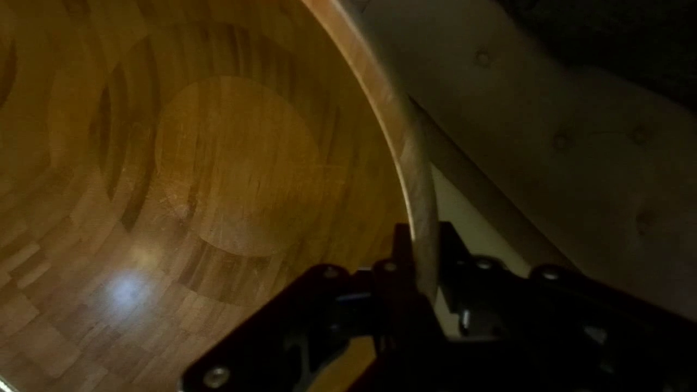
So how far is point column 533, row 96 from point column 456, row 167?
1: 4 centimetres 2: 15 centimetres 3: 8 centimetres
2
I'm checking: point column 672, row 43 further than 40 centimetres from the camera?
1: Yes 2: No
1
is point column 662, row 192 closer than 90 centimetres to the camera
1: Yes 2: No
1
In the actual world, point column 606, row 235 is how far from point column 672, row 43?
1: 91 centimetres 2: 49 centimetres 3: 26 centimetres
3
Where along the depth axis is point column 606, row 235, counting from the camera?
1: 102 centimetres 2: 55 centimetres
2
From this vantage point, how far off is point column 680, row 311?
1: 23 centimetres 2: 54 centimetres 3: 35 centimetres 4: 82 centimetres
2
